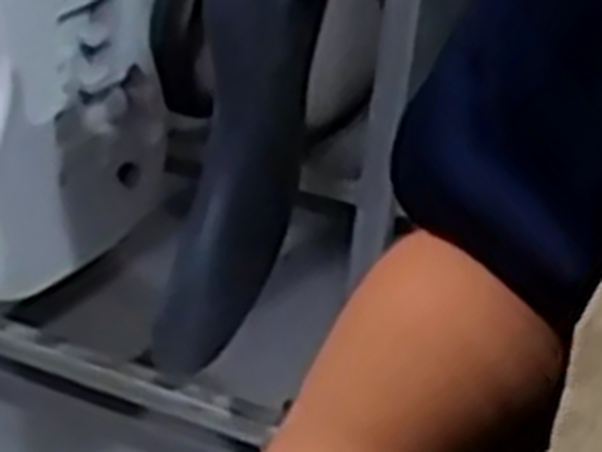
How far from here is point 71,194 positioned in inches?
51.42

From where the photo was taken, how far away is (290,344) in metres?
1.483

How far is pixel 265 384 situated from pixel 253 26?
1.488 ft

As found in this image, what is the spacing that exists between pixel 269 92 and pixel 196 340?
0.758 feet

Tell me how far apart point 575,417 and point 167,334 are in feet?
3.099

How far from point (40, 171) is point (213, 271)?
203 mm

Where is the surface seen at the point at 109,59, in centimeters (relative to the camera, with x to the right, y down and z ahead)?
(-17.6, -15.4, 125.6)

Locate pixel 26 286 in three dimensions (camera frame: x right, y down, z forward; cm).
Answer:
(-26.9, 5.9, 132.6)

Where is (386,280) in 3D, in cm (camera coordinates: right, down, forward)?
(2.2, 1.4, 36.1)

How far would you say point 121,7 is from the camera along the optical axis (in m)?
1.234

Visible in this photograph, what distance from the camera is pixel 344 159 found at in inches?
72.79

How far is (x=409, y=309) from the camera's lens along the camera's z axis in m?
0.340

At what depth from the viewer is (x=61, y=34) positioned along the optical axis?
118.6cm

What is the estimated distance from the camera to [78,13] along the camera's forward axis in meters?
1.191

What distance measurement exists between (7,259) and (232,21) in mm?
377

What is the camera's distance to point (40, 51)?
116.2cm

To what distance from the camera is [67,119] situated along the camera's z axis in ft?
4.105

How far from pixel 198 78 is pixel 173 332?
19.86 inches
